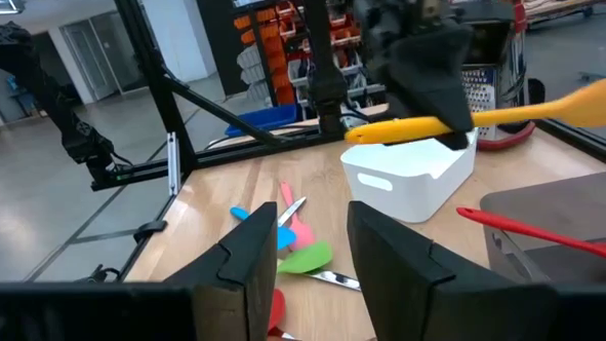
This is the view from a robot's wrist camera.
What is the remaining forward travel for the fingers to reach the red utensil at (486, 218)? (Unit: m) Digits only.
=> 0.16
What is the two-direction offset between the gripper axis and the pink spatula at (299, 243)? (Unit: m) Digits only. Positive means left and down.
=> (-0.02, 0.22)
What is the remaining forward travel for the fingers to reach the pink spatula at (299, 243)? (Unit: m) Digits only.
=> 0.30
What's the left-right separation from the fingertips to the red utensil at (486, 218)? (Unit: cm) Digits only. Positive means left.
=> -17
